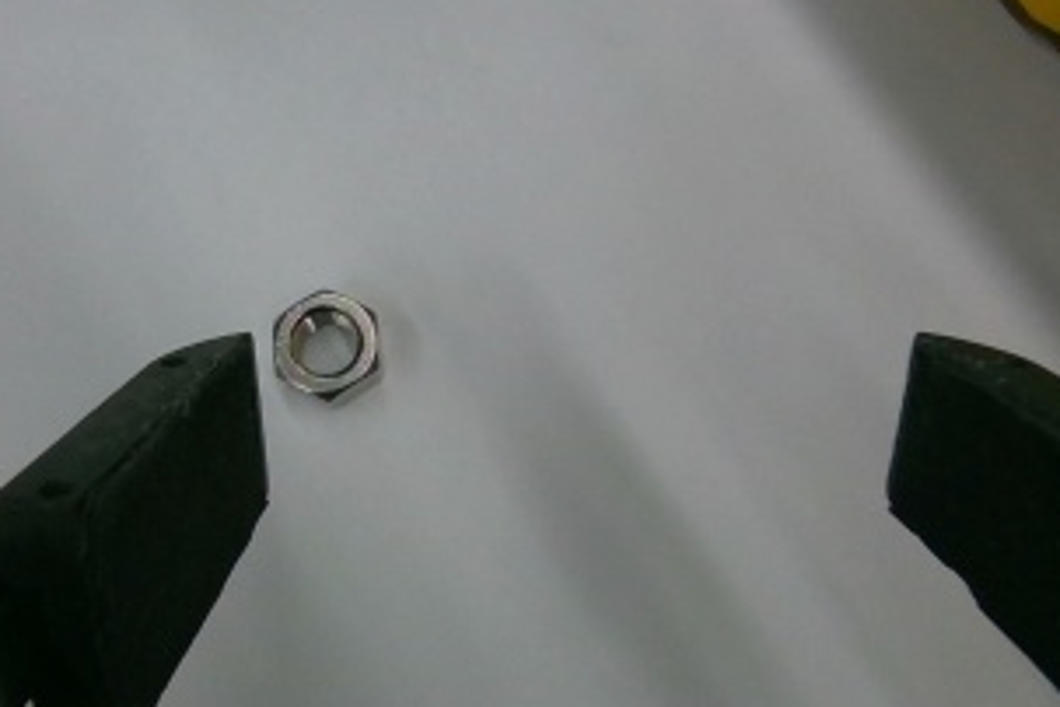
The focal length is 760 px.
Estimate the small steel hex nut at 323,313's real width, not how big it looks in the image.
Approx. 2.1 centimeters.
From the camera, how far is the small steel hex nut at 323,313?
Approx. 15.9 centimeters.
